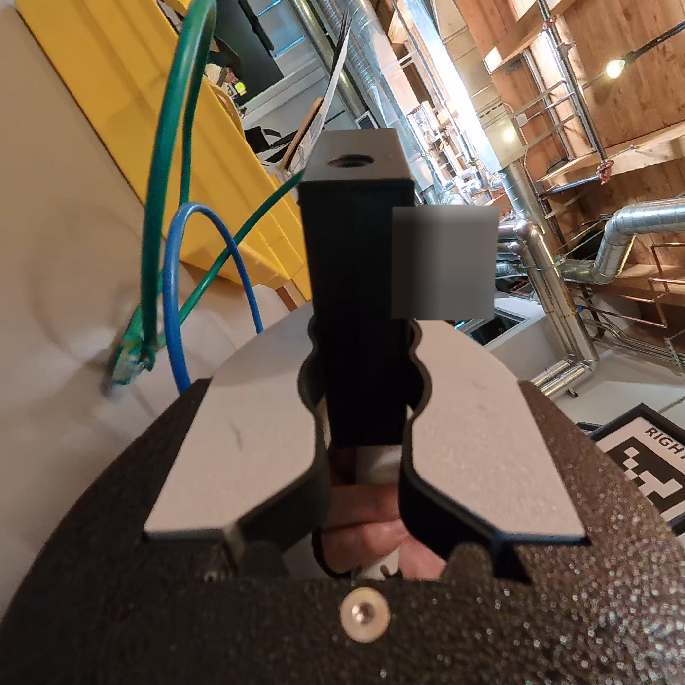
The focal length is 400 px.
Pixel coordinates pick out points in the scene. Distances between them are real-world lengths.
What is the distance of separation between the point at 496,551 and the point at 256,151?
4706 millimetres

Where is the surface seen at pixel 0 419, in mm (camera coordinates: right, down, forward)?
(-101, 23, 125)

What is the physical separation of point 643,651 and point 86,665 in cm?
6.6

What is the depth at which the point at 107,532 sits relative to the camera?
6.4 centimetres

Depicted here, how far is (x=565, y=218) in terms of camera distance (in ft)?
13.42

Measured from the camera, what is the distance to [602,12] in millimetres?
2744

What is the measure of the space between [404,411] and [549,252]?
153.66 inches

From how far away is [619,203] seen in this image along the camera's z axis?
3.56 m

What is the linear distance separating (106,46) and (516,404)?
0.43m

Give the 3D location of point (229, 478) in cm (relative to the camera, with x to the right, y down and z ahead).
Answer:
(-1.9, 2.4, 7.1)

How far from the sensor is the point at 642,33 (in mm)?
2567

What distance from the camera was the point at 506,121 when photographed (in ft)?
11.18

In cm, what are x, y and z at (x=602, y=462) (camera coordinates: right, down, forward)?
(4.8, 2.2, 7.0)

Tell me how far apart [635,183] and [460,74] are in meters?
1.79

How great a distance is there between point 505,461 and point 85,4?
47.4 cm

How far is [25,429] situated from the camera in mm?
130

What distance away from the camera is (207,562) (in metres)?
0.06

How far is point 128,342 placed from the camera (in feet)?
0.60
